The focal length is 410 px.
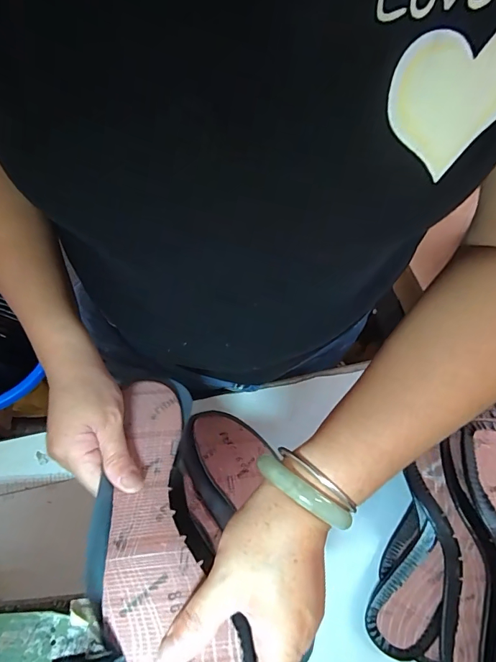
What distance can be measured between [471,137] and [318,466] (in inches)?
7.12

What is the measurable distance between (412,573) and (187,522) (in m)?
0.260

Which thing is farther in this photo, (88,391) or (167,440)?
(167,440)

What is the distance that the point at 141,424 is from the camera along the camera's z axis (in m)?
0.330

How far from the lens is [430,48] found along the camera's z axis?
156mm

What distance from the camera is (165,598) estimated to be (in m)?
0.241

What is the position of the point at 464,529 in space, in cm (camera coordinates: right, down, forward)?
(19.1, 18.4, 38.9)

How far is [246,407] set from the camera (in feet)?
1.653

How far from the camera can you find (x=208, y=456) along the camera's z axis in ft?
1.388

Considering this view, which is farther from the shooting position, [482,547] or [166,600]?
[482,547]

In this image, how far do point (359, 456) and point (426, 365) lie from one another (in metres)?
0.068

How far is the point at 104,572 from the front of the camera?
248 mm

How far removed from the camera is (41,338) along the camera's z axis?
12.10 inches

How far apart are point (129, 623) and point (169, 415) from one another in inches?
6.02

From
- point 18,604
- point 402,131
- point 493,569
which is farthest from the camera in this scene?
point 493,569

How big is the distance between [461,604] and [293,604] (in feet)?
0.842

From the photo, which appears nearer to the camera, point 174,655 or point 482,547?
point 174,655

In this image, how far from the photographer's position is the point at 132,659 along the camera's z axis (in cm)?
22.4

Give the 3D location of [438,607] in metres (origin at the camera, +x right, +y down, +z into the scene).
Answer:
(0.176, 0.265, 0.396)

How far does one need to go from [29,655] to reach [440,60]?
35.8cm

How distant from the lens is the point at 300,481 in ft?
0.822

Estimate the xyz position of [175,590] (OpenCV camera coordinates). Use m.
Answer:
(-0.047, 0.167, 0.244)

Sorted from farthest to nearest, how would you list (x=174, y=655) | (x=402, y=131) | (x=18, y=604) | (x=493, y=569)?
(x=493, y=569) → (x=18, y=604) → (x=174, y=655) → (x=402, y=131)
